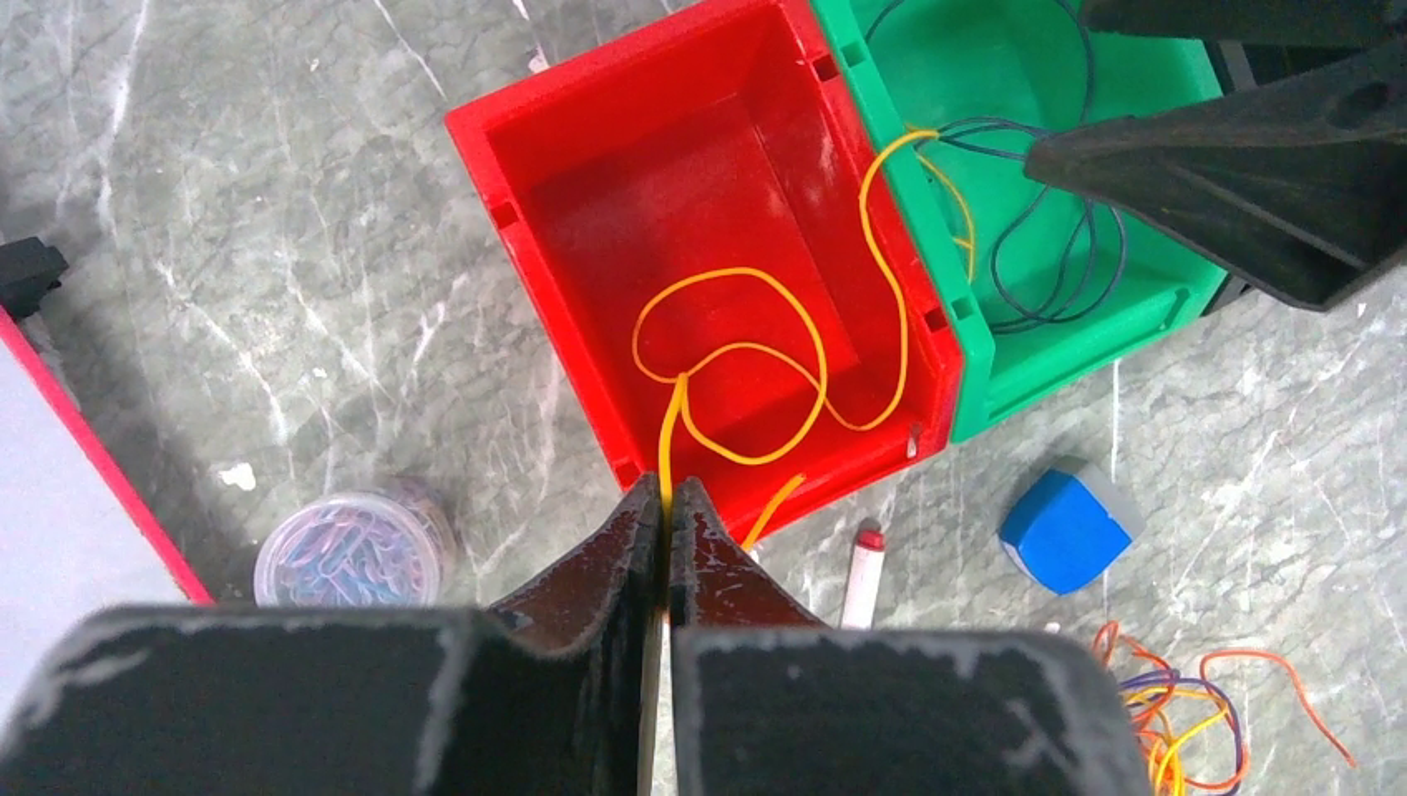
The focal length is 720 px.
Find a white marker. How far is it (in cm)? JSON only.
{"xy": [866, 556], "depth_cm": 31.2}
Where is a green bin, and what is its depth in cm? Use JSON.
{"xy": [959, 58], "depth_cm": 30.7}
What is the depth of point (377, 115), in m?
0.286
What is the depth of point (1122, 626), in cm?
33.9
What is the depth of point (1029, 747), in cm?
3.1
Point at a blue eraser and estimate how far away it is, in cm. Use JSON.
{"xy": [1072, 523], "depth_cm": 30.9}
